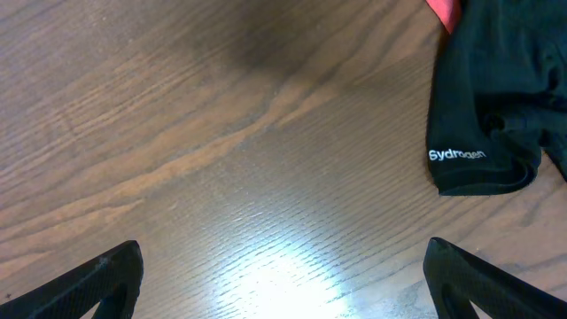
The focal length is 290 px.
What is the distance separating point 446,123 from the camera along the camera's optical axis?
0.24m

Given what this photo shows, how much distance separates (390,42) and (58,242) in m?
0.35

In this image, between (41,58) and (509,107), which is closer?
(509,107)

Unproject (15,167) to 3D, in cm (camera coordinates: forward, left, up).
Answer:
(26.7, 24.9, -0.8)

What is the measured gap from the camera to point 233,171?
0.26 m

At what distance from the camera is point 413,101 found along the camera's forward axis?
9.87 inches

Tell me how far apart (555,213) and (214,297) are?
0.31m

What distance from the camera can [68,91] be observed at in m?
0.26

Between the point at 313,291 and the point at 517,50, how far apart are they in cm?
26.6

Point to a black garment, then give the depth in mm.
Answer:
(496, 89), 238 mm

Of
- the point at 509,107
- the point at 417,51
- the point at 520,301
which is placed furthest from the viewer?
the point at 417,51

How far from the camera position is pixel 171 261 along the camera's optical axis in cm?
26.3

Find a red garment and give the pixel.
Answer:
[440,9]

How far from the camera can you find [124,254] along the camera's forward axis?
3.35 inches

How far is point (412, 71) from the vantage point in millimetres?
250

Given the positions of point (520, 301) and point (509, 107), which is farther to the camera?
point (509, 107)

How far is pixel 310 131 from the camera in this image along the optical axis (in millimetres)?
255

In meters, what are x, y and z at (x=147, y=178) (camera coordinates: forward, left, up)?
(0.262, 0.122, -0.018)

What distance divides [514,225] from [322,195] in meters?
0.17
